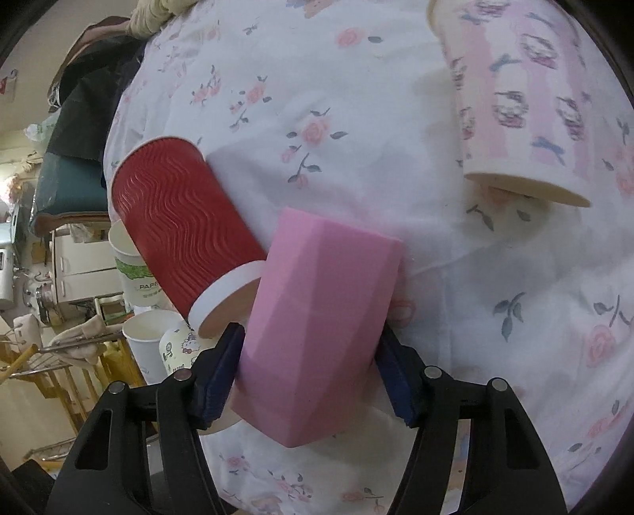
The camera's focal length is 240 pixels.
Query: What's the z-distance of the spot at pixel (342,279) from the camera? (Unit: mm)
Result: 78 mm
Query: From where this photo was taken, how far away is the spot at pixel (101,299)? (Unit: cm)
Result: 168.5 cm
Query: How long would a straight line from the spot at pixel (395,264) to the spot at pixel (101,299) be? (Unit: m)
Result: 2.575 m
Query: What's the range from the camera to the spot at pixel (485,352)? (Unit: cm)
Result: 8.5 cm
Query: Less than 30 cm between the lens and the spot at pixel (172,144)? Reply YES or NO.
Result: YES
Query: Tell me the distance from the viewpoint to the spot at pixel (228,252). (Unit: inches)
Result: 4.6 in
